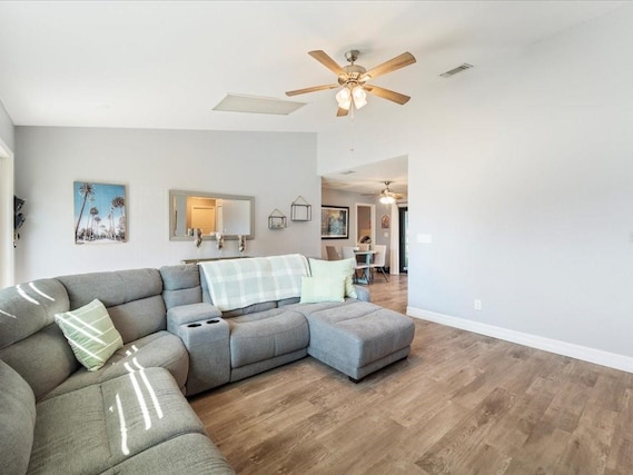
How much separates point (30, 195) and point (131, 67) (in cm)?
240

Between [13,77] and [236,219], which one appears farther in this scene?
[236,219]

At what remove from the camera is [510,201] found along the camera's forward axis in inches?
130

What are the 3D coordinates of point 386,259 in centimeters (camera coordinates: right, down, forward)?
(205, 64, 903)

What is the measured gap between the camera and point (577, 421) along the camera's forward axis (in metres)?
1.95

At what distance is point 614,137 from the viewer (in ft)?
8.59

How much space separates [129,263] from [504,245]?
4765 millimetres

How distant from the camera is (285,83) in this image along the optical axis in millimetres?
3400

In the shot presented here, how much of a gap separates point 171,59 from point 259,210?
2.97 metres

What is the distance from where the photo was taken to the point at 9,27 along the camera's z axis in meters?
2.08

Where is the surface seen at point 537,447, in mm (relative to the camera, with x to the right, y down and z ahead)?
(1260, 1193, 1730)

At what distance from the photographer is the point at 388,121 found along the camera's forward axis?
4.53m

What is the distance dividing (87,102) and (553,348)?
5349 millimetres

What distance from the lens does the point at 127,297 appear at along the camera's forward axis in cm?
252

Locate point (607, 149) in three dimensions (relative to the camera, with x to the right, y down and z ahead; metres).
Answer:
(2.57, -0.77, 2.65)

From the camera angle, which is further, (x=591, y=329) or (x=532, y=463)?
(x=591, y=329)

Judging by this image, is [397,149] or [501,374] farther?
[397,149]

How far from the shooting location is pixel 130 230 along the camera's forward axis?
14.6 ft

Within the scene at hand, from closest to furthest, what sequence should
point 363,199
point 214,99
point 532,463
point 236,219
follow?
point 532,463
point 214,99
point 236,219
point 363,199

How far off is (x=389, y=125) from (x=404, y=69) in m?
1.25

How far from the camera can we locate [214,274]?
3.05m

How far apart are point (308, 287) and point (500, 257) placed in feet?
7.02

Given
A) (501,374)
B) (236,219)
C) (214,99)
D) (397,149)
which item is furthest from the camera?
(236,219)
